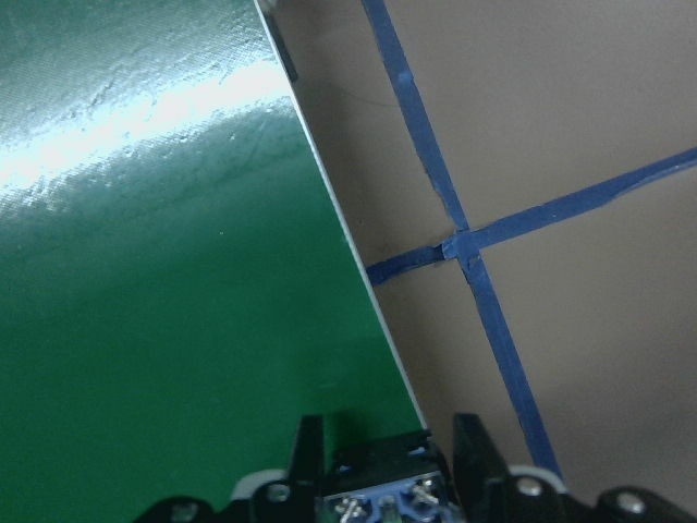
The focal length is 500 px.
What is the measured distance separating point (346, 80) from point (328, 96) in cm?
1.1

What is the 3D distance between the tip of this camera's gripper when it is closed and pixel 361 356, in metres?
0.030

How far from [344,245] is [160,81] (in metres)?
0.079

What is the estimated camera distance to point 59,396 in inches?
6.55

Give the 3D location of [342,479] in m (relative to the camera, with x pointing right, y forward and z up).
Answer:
(-0.003, 0.139, -0.061)

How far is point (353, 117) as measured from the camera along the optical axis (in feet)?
0.737

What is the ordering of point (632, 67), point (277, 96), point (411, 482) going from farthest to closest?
point (632, 67), point (277, 96), point (411, 482)

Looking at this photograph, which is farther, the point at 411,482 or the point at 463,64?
the point at 463,64

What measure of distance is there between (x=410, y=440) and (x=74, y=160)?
14.0 cm

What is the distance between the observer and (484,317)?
8.94 inches

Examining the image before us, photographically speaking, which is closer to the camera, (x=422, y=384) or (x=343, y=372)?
(x=343, y=372)

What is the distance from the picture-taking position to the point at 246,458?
165 millimetres

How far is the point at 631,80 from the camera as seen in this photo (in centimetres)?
21.9

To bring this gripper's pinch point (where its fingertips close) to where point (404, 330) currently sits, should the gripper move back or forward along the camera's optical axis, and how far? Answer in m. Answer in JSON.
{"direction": "forward", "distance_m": 0.069}

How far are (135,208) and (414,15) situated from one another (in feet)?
0.476

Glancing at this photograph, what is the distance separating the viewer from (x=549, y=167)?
0.222m

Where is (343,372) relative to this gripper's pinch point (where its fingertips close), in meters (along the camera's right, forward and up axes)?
(-0.014, 0.004, 0.023)

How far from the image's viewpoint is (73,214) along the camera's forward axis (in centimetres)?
16.4

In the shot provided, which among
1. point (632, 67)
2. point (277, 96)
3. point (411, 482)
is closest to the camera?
point (411, 482)

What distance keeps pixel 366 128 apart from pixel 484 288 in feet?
0.292

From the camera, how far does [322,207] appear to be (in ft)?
0.530

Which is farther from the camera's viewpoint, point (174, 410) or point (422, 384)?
point (422, 384)

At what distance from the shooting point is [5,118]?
0.536 feet

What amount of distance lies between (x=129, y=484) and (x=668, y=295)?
229 millimetres

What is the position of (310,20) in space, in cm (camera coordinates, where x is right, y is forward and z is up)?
(-2.0, 22.3, 10.6)

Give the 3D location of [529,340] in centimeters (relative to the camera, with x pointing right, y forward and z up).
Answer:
(7.9, 22.7, -3.7)

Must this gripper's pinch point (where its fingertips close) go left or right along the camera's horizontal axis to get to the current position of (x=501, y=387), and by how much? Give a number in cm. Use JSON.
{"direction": "right", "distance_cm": 5.6}
